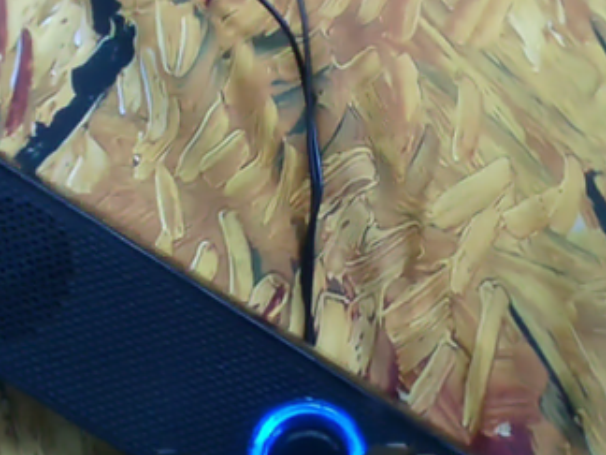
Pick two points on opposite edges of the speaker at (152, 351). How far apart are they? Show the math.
Real size ≈ 5.6 cm
Edges: (100, 436), (196, 282)
Size in pixels = √((196 − 100)² + (436 − 282)²) = 181 px
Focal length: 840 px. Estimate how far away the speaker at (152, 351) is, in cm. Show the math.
Depth = focal length × real size / size in pixels = 840 × 5.6 / 181 = 26.0 cm
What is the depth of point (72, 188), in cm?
31.9
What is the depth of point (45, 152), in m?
0.318
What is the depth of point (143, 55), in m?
0.322
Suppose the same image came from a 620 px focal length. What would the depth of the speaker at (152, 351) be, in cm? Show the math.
Depth = focal length × real size / size in pixels = 620 × 5.6 / 181 = 19.2 cm
